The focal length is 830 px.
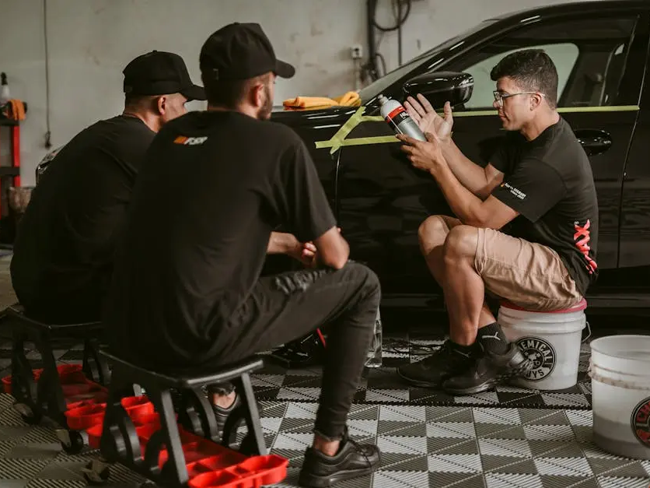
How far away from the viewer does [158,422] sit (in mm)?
2336

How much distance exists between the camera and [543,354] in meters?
2.94

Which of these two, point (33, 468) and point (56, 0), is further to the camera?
point (56, 0)

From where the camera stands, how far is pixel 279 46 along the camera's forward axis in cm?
645

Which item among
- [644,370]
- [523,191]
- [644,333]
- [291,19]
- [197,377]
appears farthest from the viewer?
[291,19]

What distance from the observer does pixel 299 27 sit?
6.43 m

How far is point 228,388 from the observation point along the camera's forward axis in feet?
8.72

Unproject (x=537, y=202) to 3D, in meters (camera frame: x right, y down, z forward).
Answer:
(0.74, -0.14, 2.86)

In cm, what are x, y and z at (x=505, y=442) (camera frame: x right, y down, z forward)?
(55, 60, 250)

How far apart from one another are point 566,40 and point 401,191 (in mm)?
963

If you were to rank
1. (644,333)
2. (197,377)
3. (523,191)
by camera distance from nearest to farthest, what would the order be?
(197,377) < (523,191) < (644,333)

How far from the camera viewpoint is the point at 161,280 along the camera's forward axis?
192 cm

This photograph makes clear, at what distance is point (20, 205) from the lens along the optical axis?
654cm

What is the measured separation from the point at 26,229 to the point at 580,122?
2.13 metres

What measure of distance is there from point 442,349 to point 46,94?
4972mm

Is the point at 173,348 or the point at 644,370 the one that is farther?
the point at 644,370

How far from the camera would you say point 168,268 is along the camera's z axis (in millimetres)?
1911

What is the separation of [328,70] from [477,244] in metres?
3.85

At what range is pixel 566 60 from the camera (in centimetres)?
381

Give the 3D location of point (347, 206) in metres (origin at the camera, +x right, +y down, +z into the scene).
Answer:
(0.09, -0.15, 3.36)

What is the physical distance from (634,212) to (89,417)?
7.29 ft

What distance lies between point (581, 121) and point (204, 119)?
6.12 ft

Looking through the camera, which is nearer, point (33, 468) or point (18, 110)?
point (33, 468)
